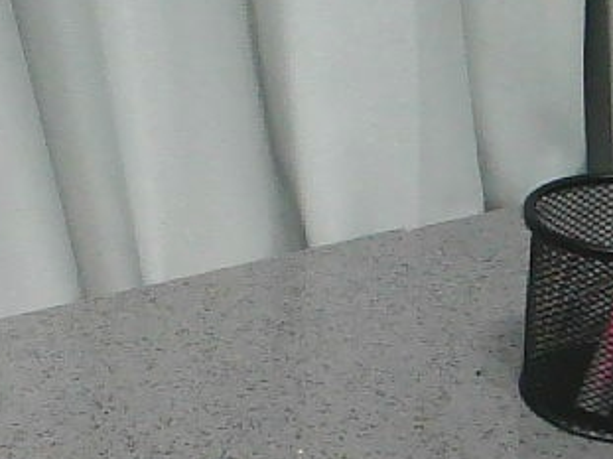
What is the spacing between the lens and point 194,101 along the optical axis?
583 mm

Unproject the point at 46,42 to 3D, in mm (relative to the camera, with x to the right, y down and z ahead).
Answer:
(-149, -108, 552)

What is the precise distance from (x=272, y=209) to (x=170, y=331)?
12.9 centimetres

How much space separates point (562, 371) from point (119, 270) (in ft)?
0.95

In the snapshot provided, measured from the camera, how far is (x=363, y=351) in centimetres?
52.8

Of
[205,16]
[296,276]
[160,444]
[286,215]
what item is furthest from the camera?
[286,215]

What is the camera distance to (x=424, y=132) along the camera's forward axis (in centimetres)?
63.7

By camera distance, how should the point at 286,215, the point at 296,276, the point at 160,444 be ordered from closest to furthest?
the point at 160,444 < the point at 296,276 < the point at 286,215

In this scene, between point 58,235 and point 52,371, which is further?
point 58,235

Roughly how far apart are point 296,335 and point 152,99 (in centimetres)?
16.1

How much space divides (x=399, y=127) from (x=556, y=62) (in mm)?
143

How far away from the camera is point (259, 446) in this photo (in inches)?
17.95

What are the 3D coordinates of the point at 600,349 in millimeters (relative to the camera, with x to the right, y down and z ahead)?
(125, 52, 436)

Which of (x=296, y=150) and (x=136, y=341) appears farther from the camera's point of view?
(x=296, y=150)

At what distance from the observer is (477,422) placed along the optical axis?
468 mm

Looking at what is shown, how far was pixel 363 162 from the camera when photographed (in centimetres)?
63.7

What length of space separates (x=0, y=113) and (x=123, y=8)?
0.289ft

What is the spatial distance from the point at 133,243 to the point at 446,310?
0.20 metres

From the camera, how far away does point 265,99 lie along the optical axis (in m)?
0.63

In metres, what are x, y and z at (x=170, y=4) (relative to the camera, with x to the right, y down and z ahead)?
(-0.077, -0.127, 0.551)

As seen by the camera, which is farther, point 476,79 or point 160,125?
point 476,79

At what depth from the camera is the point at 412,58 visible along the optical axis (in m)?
0.61

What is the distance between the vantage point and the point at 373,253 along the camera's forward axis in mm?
638
